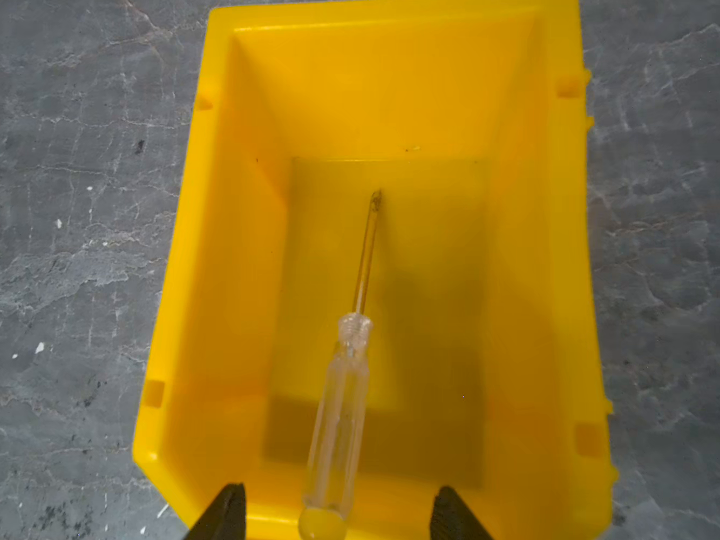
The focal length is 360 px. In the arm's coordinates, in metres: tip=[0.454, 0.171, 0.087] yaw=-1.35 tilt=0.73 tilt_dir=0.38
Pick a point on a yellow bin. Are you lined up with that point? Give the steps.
Yellow bin: at (225, 306)
Where the gripper would land if lowered vertically: (375, 457)
Gap right in the image ≈ -0.049 m
Gap up in the image ≈ 0.054 m
Image right, in the arm's axes = (cos(yaw), sin(yaw)) = (cos(-1.35), sin(-1.35)) = (0.219, -0.976)
Image up, in the arm's axes = (-sin(yaw), cos(yaw)) = (0.976, 0.219)
Move = gap right · image right + gap up · image up = -0.049 · (0.219, -0.976) + 0.054 · (0.976, 0.219) = (0.042, 0.060) m
New position = tip + move = (0.454, 0.171) + (0.042, 0.060) = (0.496, 0.231) m
Distance to move = √(0.042² + 0.060²) = 0.073 m
Lined up (within 0.02 m)? 0.073 ≥ 0.02, so no
